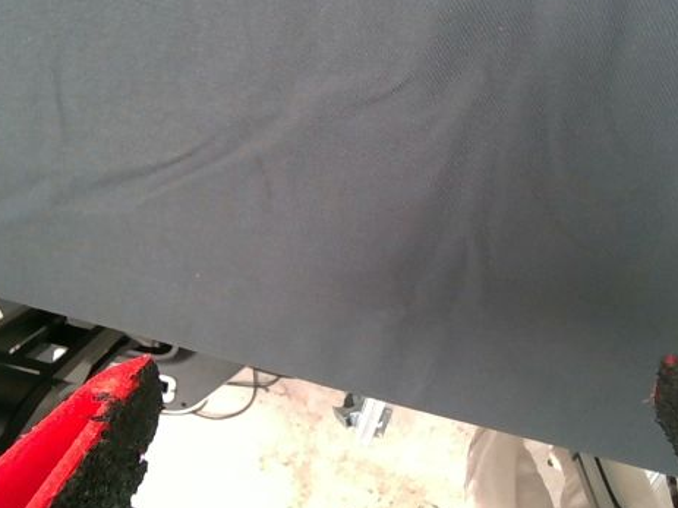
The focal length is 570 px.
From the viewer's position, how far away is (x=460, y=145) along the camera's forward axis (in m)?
0.199

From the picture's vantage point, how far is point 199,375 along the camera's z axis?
0.986m

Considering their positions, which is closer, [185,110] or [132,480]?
[132,480]

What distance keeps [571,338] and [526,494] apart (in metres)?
0.893

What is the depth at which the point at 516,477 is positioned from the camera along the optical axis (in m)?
1.026

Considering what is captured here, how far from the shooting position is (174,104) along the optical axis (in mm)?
200

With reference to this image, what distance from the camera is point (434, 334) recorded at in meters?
0.236

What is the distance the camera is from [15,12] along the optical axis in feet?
0.620

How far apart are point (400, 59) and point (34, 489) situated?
161mm

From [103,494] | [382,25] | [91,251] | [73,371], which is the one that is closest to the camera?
[103,494]

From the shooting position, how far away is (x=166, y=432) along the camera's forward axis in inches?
62.11

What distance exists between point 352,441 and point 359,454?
0.050 meters

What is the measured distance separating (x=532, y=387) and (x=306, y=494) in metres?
1.540

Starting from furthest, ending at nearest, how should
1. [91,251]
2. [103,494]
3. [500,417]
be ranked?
[500,417]
[91,251]
[103,494]

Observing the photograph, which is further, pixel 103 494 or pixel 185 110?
pixel 185 110

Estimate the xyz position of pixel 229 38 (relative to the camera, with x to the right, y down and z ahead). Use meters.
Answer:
(-0.036, -0.072, 0.188)

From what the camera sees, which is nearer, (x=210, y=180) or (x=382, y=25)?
(x=382, y=25)

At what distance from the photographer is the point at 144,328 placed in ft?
0.803

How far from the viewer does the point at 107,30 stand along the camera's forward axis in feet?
0.621

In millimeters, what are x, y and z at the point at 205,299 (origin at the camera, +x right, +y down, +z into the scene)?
(-55, 19, 236)

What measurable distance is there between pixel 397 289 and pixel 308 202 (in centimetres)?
5.0

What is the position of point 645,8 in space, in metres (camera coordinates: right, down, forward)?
(0.098, -0.079, 0.174)

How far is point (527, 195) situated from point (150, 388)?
15.7cm
